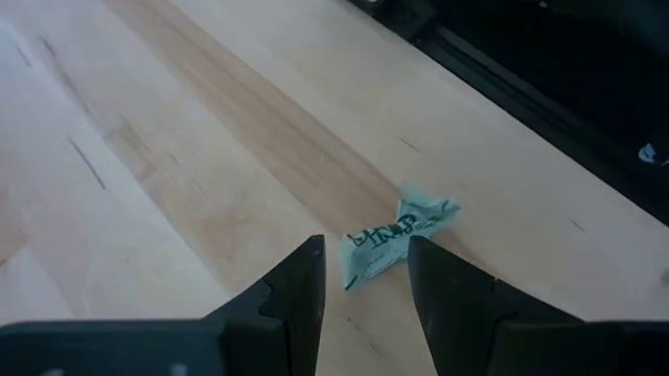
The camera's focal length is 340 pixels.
Any idea how far the spot at pixel x=201, y=67 is from the light wood-grain table at pixel x=188, y=178 in cm? Tell me briefly. 6.1 cm or so.
Any idea how far the spot at pixel x=200, y=229 is from the spot at pixel x=206, y=136 in cm? Tell me briefly. 4.4 cm or so.
Any idea how far the spot at pixel x=25, y=81 is from the spot at pixel x=337, y=352 in cm? Tell me briefly. 19.7 cm or so.
Any idea how far the spot at pixel x=432, y=124 is from the spot at pixel x=361, y=107 in cm? Tell me briefly. 3.3 cm or so.
What's the range from the camera to the light wood-grain table at pixel x=188, y=178 in cm? Tell me briefly. Depth: 14.5 cm.
how much deeper in the frame is the spot at pixel x=432, y=124 than the spot at pixel x=337, y=352
Answer in cm. Tell me briefly. Close to 3.4 cm.
Where along the depth axis is the spot at pixel x=200, y=229, counting from the camera in cm? Tell me briefly. 13.6 cm, roughly.
What's the z-distance of the spot at pixel x=361, y=107 from the camera in cm? Tell me briefly. It's 15.7 cm away.
